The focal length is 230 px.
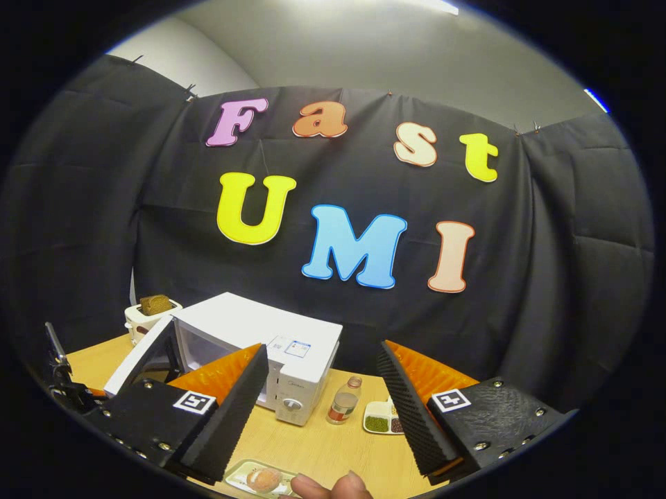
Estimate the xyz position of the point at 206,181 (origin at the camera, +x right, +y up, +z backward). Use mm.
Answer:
(-547, 340, -815)

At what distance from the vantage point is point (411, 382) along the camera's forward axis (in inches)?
3.51

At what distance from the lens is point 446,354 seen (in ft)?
2.353

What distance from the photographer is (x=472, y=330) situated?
71.5 centimetres

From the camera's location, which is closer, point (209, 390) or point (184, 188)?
point (209, 390)

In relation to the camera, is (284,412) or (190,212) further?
(190,212)

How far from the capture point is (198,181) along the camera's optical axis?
2.681ft

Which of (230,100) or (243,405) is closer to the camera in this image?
(243,405)

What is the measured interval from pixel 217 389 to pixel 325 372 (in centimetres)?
39.6

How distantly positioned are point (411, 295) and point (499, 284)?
407 mm

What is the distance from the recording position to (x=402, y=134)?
2.595 ft

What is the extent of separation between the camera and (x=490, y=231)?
0.737m

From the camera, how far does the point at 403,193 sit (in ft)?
2.527

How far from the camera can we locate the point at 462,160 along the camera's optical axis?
76.5cm

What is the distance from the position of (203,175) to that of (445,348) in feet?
4.317

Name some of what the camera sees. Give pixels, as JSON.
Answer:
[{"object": "food", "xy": [263, 478]}, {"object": "microwave", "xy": [265, 339]}]

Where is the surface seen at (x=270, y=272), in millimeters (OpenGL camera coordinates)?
(-225, -93, -783)

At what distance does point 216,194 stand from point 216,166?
0.154 meters
